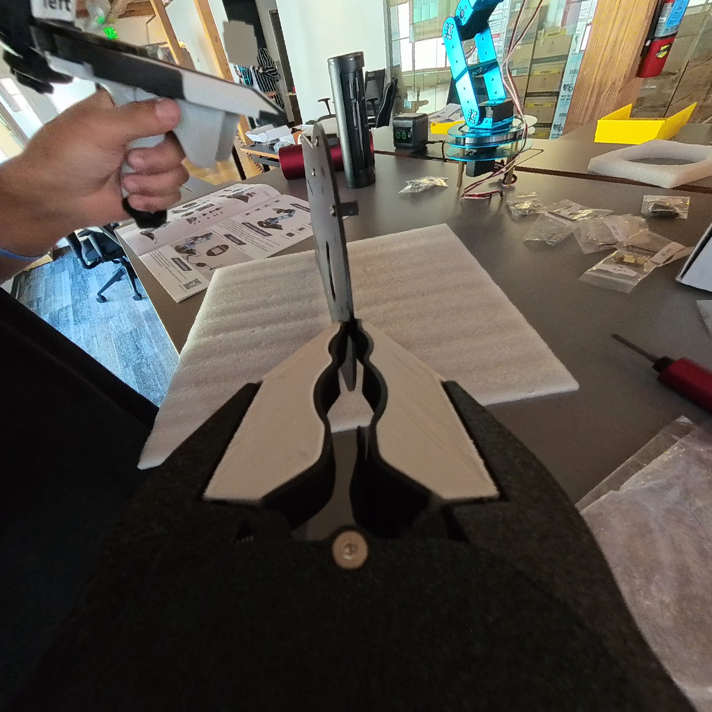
<question>Guess how far the spot at <666, 521> is from the lens.</question>
<answer>Roughly 0.148 m from the viewpoint.</answer>
<question>Say how far the spot at <19, 538> is from the dark worktop at pixel <502, 234>.</question>
<answer>My estimate is 0.469 m.</answer>
<question>When you look at this photo, can you tell me which of the two, the dark worktop at pixel <502, 234> or the spot at <597, 174>, is positioned farther away from the camera that took it?</question>
<answer>I think the spot at <597, 174>.</answer>
<question>From the camera's point of view, which is nearer: the spot at <472, 490> or the spot at <634, 167>?</question>
<answer>the spot at <472, 490></answer>
<question>What's the depth to the spot at <368, 73>?</question>
<answer>That's 4.613 m.</answer>
<question>Which is at less depth: the spot at <646, 198> or the spot at <19, 538>?</question>
<answer>The spot at <19, 538>, by the look of it.</answer>
